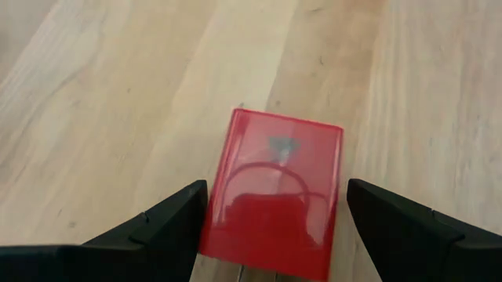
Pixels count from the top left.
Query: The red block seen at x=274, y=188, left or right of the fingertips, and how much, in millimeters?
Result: Left 3 millimetres
